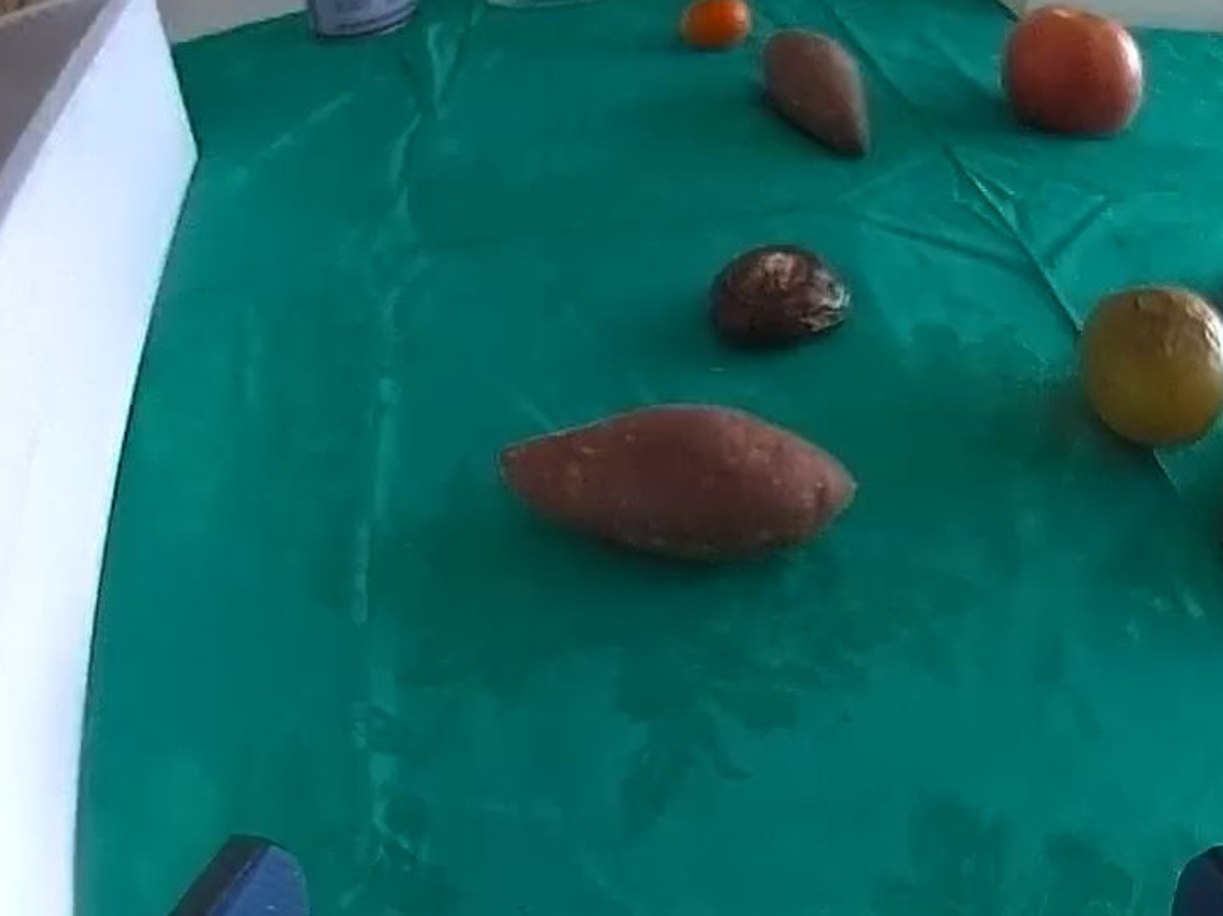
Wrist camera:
The brownish fruit at pixel (658,480) has a width of 1.5 in.
The span of the brownish fruit at pixel (658,480) along its longest direction is 3.6 in.
